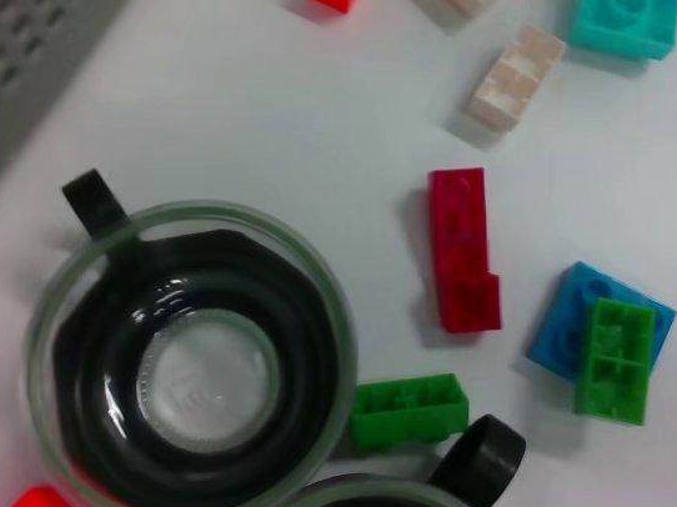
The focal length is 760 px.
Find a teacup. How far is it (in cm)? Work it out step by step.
Location: (189, 357)
Edge pixels: (30, 329), (351, 404)
Size in pixels = sqrt((351 - 30)^2 + (404 - 329)^2) = 330 px
Physical size ≈ 9.1 cm
Depth = focal length * physical size / size in pixels = 760 * 9.1 / 330 = 21.0 cm
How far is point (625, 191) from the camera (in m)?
0.24
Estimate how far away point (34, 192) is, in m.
0.23
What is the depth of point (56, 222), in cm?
23.1
